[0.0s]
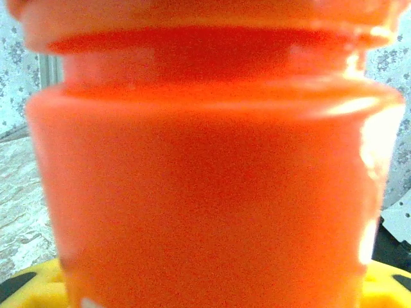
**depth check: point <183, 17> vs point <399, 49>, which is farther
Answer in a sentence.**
Point <399, 49> sits farther back.

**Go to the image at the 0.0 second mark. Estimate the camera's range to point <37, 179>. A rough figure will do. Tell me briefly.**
Looks like 19 in.

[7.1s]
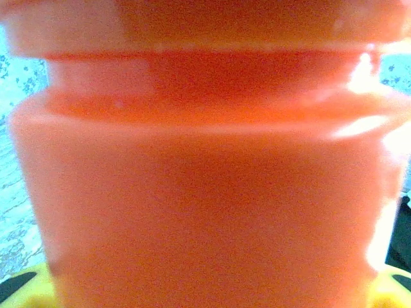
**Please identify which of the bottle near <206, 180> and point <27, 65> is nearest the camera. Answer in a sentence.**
It looks like the bottle near <206, 180> is nearer.

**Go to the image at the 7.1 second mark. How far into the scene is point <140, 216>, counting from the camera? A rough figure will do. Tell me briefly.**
About 2 in from the camera.

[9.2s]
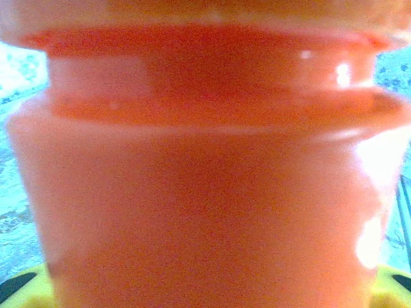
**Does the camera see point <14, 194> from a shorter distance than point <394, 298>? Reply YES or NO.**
NO

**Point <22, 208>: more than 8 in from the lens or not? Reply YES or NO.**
YES

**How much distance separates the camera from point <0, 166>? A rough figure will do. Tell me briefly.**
Depth: 13 in.

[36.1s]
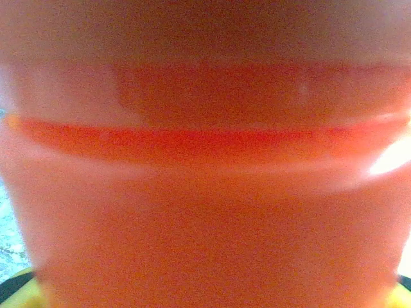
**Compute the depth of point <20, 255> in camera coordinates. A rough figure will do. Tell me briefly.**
13 in.

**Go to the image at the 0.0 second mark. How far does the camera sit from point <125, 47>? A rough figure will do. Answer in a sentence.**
The depth is 2 in.

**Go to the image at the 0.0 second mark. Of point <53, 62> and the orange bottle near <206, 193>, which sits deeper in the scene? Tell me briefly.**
Point <53, 62>.

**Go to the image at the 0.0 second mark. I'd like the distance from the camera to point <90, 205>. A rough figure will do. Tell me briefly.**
Estimated at 2 in.

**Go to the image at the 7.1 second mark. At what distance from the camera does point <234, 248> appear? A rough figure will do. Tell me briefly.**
Approximately 2 in.

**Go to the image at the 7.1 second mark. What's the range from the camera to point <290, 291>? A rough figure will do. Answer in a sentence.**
I'd say 2 in.

